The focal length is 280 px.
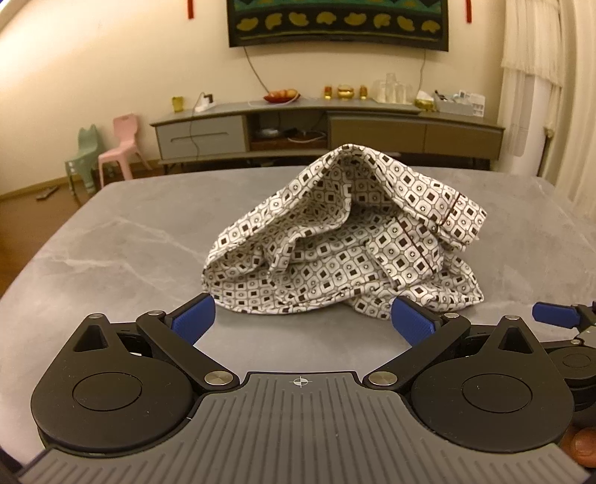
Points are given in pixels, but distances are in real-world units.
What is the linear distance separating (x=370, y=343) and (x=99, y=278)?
1.261 feet

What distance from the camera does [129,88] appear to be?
1646 mm

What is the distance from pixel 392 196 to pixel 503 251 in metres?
0.254

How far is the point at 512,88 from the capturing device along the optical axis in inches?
49.93

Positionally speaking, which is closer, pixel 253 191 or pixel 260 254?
pixel 260 254

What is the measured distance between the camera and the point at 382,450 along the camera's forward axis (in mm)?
42

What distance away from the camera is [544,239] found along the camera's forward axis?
0.364 metres

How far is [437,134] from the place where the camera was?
148.6 cm

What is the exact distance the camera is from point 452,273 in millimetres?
288

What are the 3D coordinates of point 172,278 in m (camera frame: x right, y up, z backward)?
(-0.176, -0.057, -0.338)

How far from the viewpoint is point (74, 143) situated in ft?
6.111

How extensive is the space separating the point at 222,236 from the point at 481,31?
2255 millimetres

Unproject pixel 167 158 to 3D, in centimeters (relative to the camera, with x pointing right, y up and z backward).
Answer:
(-92.1, 51.2, -165.6)

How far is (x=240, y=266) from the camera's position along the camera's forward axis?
0.298 m

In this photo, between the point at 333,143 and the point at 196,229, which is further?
the point at 333,143

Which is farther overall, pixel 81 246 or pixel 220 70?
pixel 220 70

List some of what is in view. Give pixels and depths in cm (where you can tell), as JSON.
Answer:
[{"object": "long low sideboard", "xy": [335, 127], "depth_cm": 151.2}, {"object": "grey marbled table", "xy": [123, 238], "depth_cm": 41.8}, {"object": "curtain", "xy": [576, 93]}]

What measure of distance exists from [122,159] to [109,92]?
0.667 m
